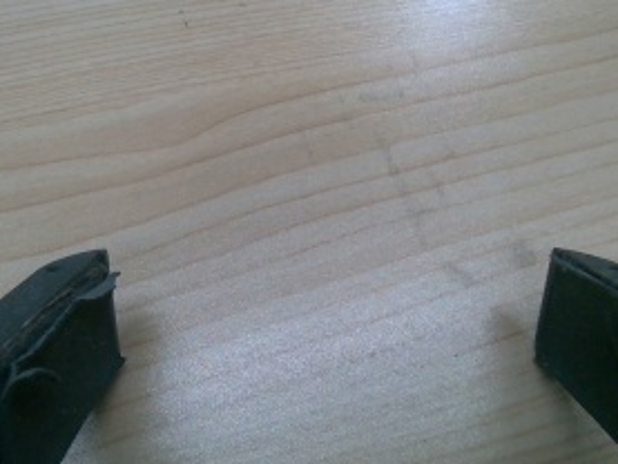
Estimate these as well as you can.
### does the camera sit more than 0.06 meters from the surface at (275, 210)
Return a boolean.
true

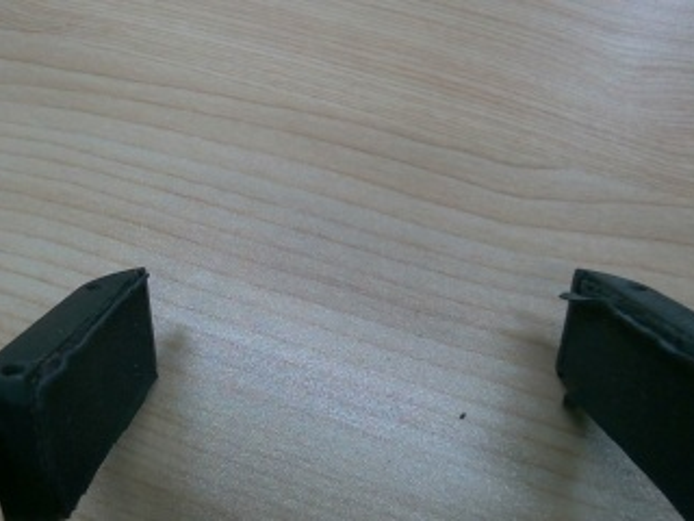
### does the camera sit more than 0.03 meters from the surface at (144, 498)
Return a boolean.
true

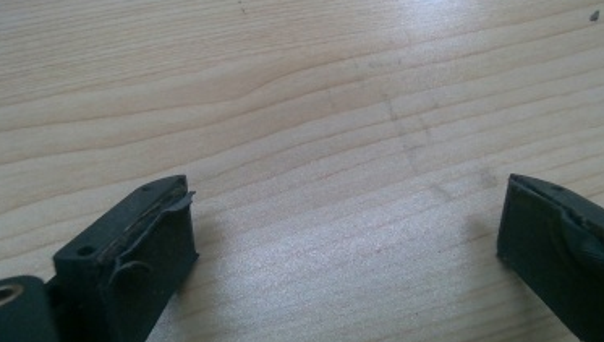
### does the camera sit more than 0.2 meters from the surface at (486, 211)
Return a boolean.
false

